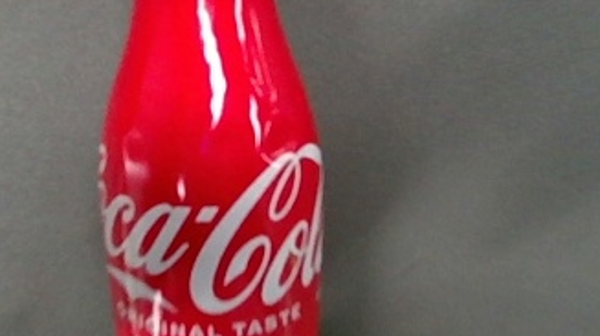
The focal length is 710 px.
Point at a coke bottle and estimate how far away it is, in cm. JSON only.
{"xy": [213, 204], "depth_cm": 13.7}
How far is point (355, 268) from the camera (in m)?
0.200
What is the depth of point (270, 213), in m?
0.140
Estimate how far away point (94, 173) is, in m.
0.192
